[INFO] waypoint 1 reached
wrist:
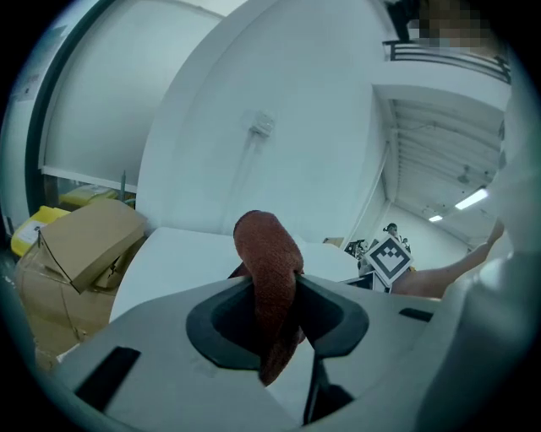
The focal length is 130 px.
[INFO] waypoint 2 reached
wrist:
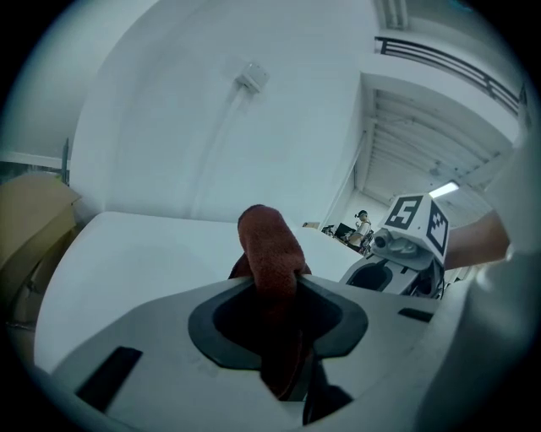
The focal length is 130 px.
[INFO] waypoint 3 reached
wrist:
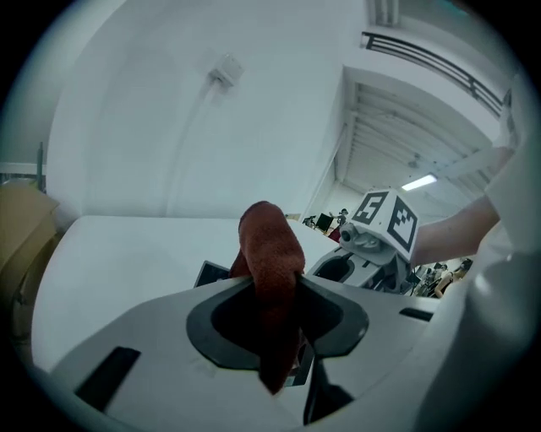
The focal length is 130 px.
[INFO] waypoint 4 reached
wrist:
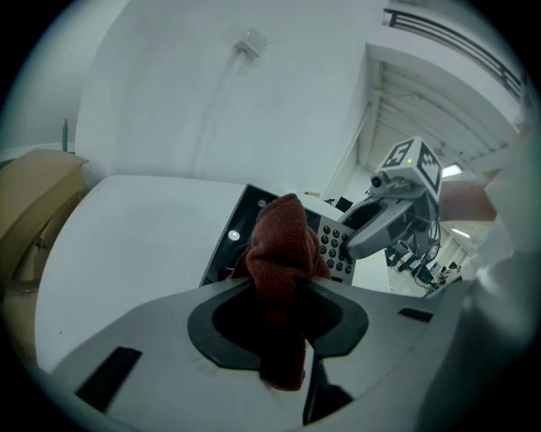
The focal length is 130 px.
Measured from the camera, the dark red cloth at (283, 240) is 9.4 cm away.
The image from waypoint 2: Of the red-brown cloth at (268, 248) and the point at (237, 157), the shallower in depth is the red-brown cloth at (268, 248).
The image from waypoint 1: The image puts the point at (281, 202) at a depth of 70.2 cm.
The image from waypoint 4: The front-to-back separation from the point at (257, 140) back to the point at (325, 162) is 75.8 cm.
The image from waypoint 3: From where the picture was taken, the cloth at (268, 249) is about 9.6 cm away.
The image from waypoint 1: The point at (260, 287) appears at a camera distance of 8.6 cm.
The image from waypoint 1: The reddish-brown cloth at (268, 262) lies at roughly 9.2 cm from the camera.
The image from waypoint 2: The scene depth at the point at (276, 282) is 7.6 cm.
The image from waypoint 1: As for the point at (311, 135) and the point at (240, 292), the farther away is the point at (311, 135).
